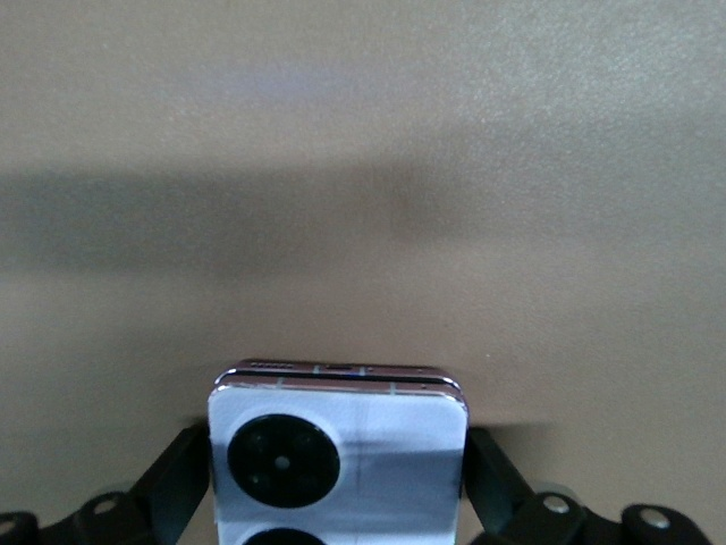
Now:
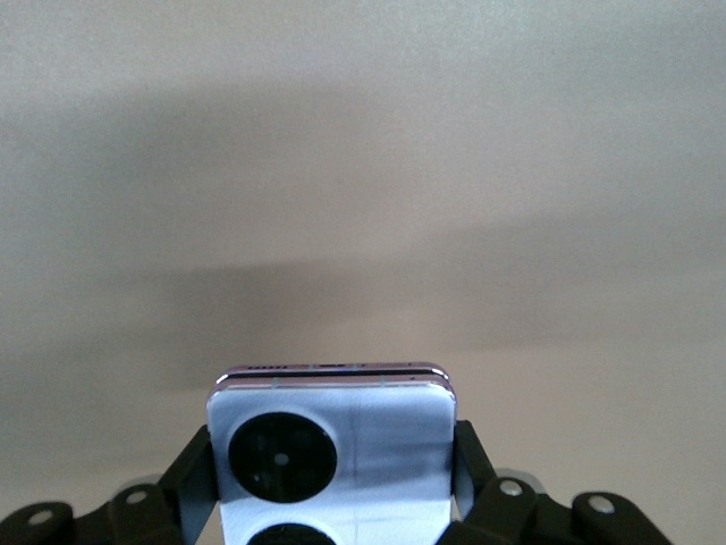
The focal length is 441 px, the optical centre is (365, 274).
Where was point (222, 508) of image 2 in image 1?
moved
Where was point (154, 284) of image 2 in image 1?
[705, 317]
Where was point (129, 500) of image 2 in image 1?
on the gripper
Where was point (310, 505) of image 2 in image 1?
moved
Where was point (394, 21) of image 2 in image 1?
out of view
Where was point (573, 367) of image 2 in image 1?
out of view
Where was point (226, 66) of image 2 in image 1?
out of view
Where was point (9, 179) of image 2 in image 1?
[501, 50]
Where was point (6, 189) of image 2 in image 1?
[485, 71]
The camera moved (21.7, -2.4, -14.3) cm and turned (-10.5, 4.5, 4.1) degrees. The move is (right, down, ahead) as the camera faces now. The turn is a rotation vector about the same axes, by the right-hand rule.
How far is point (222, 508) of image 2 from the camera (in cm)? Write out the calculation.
Same point in image 1: it moved, so can't triangulate
Depth ≈ 13.1 cm
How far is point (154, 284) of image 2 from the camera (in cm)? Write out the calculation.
Same point in image 1: (705, 317)
Lens distortion: small
Without the rotation = (705, 317) rotated by (10.5, -4.5, -4.1) degrees = (653, 214)
Disparity in x = 653 - 154 = 499 px
Pixels from centre = 653 - 365 = 288 px
Depth = (focal length * move right - pixels from centre * move ahead) / disparity = (441 * 21.7 - 288 * (-14.3)) / 499 = (9569.7 - (-4118.4)) / 499 = 13688.1 / 499 = 27.4 cm
